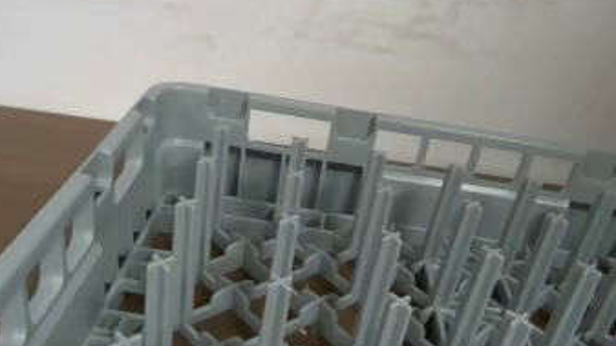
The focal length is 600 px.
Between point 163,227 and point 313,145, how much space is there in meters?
0.138

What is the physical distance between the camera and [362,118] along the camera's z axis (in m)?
0.454

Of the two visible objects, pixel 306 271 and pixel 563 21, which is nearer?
pixel 306 271

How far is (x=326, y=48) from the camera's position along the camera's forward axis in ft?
1.957

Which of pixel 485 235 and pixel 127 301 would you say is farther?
pixel 485 235

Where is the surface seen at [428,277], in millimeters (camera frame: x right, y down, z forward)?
(85, 74, 417)

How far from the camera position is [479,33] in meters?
0.593

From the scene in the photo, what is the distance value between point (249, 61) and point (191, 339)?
34.3cm

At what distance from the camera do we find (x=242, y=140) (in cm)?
45.7

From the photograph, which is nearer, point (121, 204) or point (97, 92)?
point (121, 204)

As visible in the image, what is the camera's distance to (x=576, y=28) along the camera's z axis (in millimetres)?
592

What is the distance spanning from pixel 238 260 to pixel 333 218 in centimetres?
9.8

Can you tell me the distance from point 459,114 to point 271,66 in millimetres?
201

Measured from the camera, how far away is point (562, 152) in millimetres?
457

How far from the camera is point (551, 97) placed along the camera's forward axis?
62.1cm

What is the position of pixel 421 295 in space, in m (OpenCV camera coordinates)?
(0.076, 0.083, 0.397)

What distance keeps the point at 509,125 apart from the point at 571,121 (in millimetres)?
64

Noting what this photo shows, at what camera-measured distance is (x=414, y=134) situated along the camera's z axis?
0.455 metres

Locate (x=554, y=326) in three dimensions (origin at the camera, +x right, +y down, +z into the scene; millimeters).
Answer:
(139, 87, 333)

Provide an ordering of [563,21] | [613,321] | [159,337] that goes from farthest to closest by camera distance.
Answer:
[563,21]
[613,321]
[159,337]

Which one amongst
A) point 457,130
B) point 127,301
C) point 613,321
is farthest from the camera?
point 457,130

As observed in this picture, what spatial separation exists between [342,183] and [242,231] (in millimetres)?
89

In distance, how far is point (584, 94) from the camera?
62.0 cm
